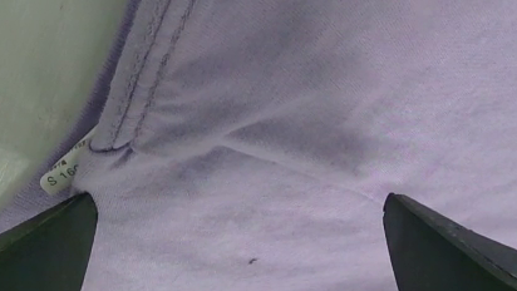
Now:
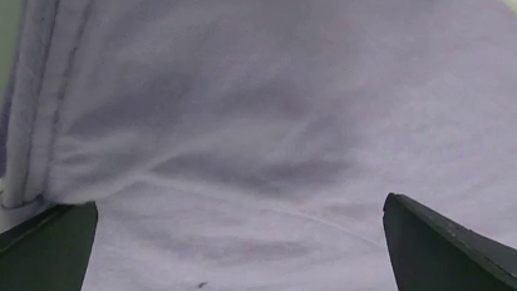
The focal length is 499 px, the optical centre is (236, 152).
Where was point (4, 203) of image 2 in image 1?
[92, 146]
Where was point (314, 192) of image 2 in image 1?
[375, 168]
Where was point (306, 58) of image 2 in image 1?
[388, 31]
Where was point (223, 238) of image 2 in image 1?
[285, 209]
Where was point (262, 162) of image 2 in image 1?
[334, 132]
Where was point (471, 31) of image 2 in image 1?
out of view
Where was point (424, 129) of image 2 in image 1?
[481, 114]
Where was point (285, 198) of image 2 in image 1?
[348, 172]
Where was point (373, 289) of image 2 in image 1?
hidden
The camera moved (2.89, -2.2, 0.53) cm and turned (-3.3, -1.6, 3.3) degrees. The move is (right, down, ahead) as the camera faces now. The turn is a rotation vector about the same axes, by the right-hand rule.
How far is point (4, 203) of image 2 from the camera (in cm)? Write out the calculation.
Match in image 1: (92, 146)
Lens distortion: small
With the camera's turn undone = (92, 146) rotated by (3.3, 1.6, -3.3) degrees = (106, 125)
Parallax in x = 106 − 4 = 102 px
Pixels from centre = 106 − 236 = -130 px
Depth = (focal length × move right − pixels from centre × move ahead) / parallax = (499 × 2.89 − (-130) × 0.53) / 102 = (1442.11 − (-68.9)) / 102 = 1511.01 / 102 = 14.8 cm
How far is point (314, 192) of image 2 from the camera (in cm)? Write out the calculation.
Match in image 1: (375, 168)
Lens distortion: small
With the camera's turn undone = (375, 168) rotated by (3.3, 1.6, -3.3) degrees = (390, 131)
Parallax in x = 390 − 314 = 76 px
Pixels from centre = 390 − 236 = 154 px
Depth = (focal length × move right − pixels from centre × move ahead) / parallax = (499 × 2.89 − 154 × 0.53) / 76 = (1442.11 − 81.62) / 76 = 1360.49 / 76 = 17.9 cm
